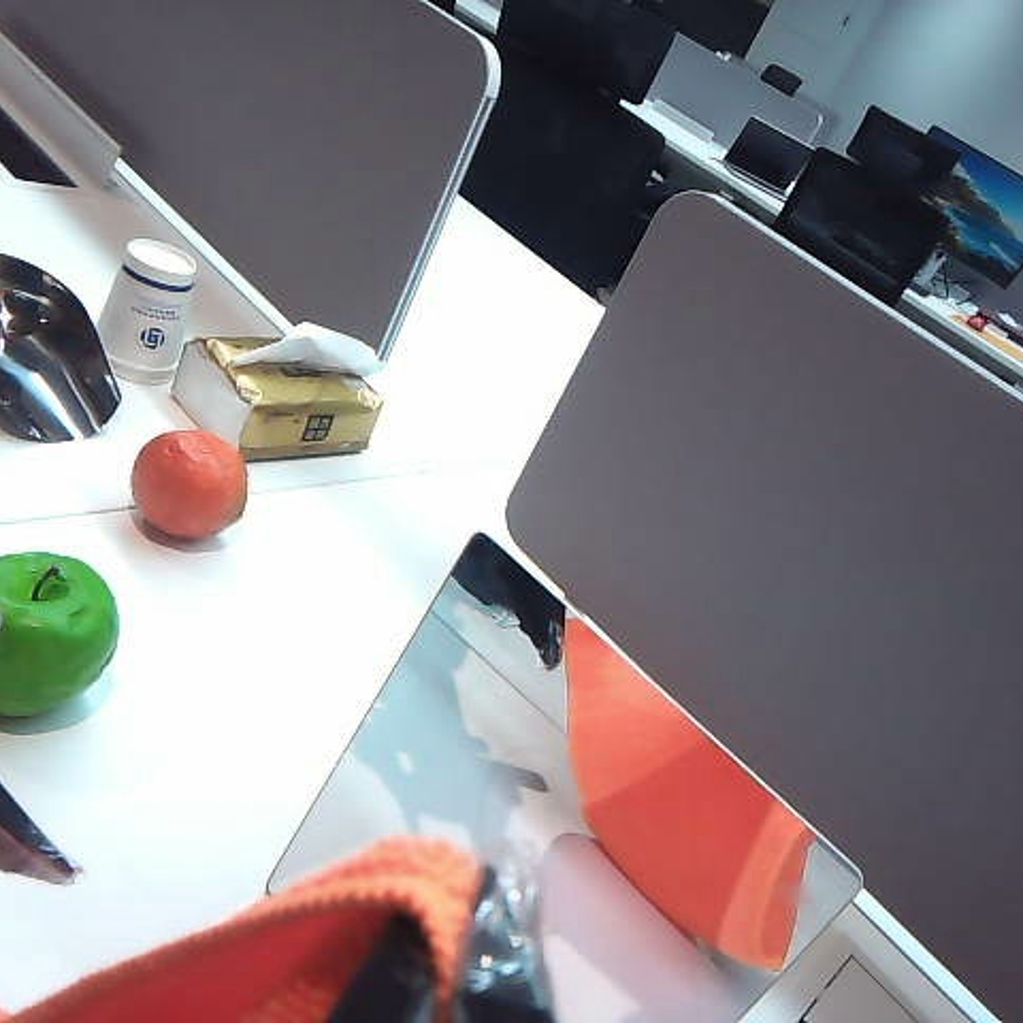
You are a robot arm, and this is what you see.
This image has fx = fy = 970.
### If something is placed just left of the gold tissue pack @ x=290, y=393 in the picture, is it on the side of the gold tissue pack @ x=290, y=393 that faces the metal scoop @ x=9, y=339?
yes

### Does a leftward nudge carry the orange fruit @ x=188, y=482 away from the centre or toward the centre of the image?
away from the centre

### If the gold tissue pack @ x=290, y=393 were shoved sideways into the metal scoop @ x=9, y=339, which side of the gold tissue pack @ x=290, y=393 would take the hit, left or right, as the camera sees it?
left

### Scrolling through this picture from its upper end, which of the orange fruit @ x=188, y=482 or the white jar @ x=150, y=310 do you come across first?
the white jar

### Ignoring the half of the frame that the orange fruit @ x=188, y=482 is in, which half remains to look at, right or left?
right

